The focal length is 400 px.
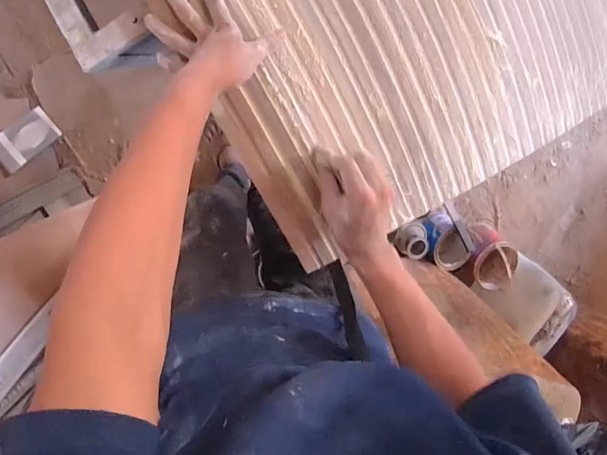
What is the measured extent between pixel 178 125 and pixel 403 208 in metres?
0.338

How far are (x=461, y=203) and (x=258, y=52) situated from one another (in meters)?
1.182

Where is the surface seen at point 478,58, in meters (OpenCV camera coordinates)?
(0.231, -0.213, 0.445)

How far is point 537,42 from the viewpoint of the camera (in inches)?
17.37

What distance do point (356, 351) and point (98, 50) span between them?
0.519 m

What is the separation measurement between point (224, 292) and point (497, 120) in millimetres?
448

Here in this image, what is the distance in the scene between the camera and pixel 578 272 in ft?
5.109

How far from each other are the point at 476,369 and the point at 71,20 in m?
0.646

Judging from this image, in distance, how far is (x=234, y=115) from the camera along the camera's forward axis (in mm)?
447

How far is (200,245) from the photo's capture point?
2.024ft

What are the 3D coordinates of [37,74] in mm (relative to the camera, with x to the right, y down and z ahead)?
(-858, -490, 1008)

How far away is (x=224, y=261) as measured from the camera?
2.038 ft

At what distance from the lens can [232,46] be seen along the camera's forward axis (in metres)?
0.352

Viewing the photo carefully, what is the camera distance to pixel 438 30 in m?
0.426

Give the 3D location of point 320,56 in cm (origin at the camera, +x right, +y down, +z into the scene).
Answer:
(2.2, -19.6, 42.8)

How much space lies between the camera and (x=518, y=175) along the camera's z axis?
1349mm

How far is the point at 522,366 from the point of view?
2.530 feet
